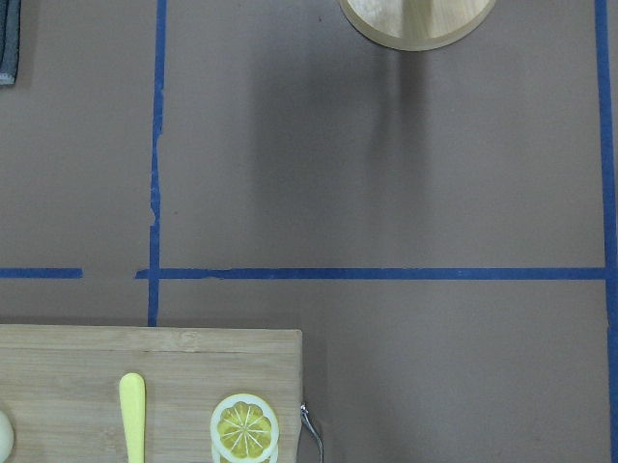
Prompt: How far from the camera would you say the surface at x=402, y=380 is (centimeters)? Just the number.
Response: 38.8

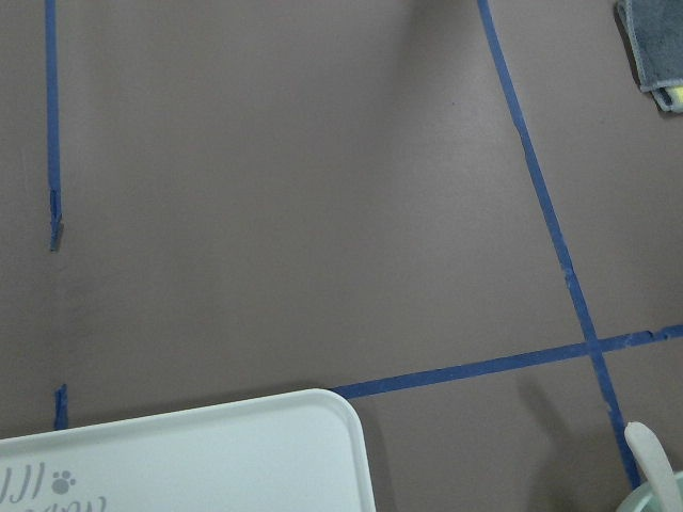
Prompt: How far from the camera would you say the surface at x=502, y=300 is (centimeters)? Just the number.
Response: 38.9

